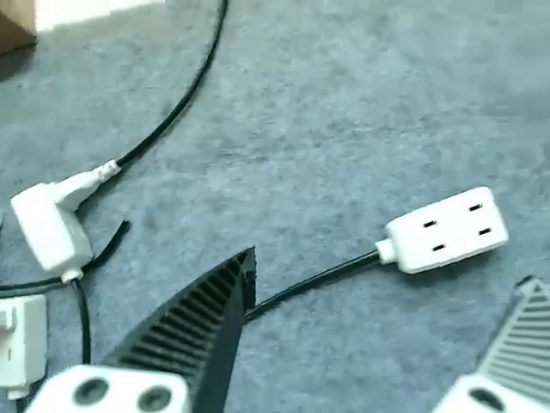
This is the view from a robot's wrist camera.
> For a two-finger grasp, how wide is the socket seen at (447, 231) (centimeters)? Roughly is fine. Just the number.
3
